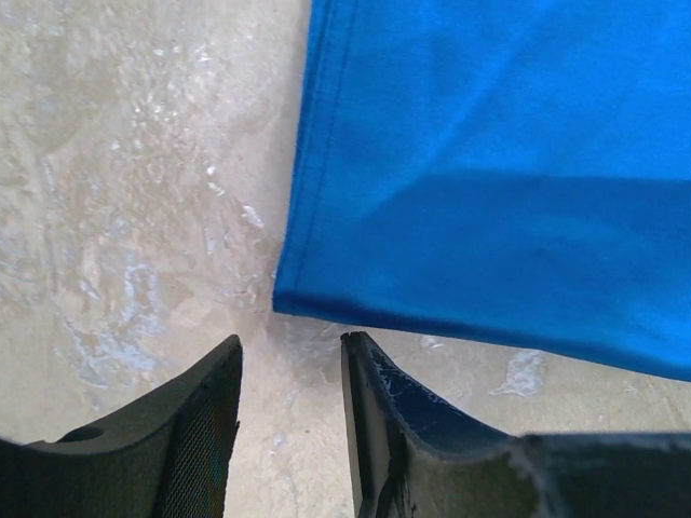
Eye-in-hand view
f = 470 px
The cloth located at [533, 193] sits 83mm from the gripper's fingertips.
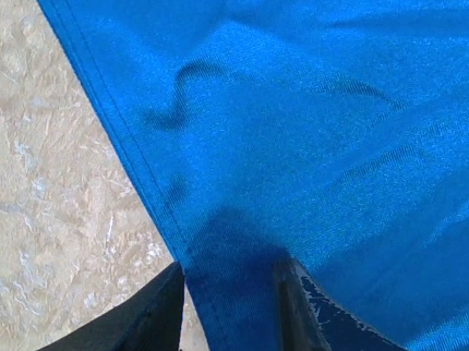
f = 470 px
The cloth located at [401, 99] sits 72mm from the gripper's fingertips.
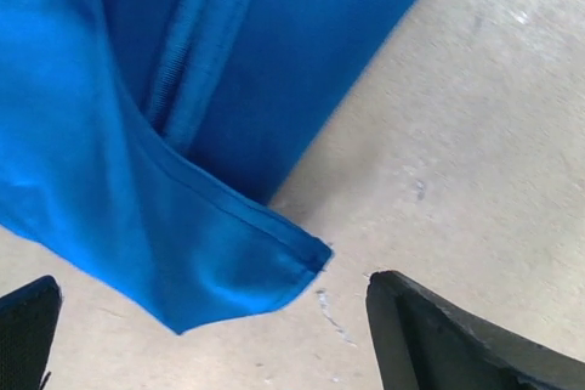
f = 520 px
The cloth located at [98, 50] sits 77mm from the gripper's fingertips.
